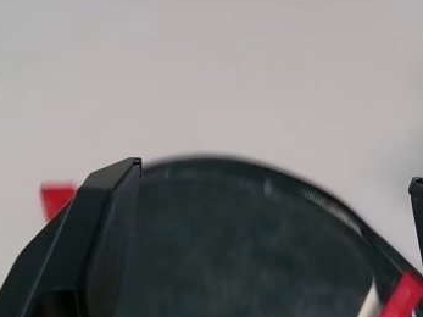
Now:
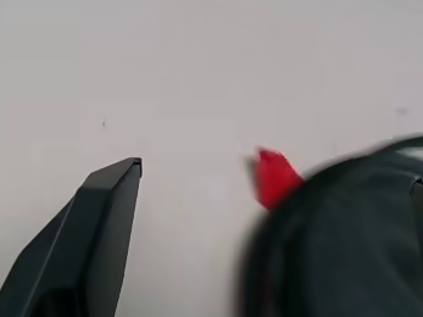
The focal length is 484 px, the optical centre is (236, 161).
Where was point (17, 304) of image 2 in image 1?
on the gripper
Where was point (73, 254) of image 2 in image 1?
on the gripper
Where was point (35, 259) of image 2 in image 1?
on the gripper
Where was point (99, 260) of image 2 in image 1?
on the gripper
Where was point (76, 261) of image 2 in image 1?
on the gripper
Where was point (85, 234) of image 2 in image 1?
on the gripper
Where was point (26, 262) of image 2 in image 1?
on the gripper
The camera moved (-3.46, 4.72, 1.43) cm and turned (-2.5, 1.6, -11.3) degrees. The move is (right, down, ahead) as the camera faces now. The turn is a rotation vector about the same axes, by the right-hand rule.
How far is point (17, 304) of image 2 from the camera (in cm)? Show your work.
Match in image 1: it moves with the camera, so can't triangulate
Estimated depth ≈ 7.4 cm
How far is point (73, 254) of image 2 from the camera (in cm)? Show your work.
Match in image 1: it moves with the camera, so can't triangulate
Estimated depth ≈ 8.4 cm
